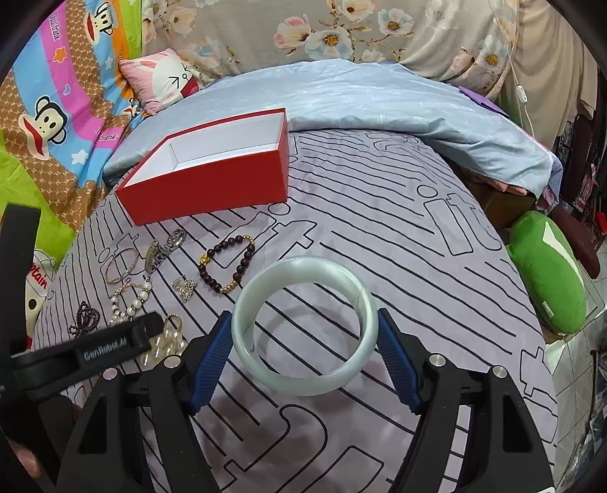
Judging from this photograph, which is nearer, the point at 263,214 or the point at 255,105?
the point at 263,214

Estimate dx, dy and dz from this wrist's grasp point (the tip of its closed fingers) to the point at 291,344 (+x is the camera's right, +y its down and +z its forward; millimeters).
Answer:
(-10, 28, 33)

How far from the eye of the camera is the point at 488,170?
34.9 cm

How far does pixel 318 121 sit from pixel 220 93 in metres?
0.577

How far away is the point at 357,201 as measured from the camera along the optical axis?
0.248 metres

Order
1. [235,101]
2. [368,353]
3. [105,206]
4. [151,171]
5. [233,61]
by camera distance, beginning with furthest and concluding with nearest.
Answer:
1. [233,61]
2. [235,101]
3. [105,206]
4. [151,171]
5. [368,353]

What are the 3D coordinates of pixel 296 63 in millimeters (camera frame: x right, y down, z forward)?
(-37, -898, 833)

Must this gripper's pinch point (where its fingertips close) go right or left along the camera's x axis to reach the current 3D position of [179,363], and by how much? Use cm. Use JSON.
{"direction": "left", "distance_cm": 4.5}

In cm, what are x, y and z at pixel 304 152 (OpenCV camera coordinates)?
(0.0, -15.9, 33.8)

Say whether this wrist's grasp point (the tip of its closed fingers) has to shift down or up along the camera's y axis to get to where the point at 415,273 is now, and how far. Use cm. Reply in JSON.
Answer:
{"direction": "up", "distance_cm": 2.1}

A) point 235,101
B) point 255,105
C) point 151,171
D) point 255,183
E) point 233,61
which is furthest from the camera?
point 233,61

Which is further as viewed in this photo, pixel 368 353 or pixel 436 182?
pixel 436 182

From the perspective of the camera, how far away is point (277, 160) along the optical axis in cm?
22.0

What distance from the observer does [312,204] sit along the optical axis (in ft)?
0.833

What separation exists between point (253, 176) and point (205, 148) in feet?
0.708

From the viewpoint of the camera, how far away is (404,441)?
0.349 feet

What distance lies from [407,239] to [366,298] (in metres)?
0.129

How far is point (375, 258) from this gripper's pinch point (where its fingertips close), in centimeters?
9.9

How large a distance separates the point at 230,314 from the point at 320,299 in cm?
8.9

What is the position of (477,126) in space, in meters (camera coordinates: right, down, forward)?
(0.406, -0.304, 0.376)

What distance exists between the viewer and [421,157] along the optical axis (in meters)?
0.304

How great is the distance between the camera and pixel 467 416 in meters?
0.105

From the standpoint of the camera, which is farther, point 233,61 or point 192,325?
point 233,61

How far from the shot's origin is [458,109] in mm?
455

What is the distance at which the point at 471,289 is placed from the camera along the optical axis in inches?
6.51

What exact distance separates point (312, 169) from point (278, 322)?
21.1cm

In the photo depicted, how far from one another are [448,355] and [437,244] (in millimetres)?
106
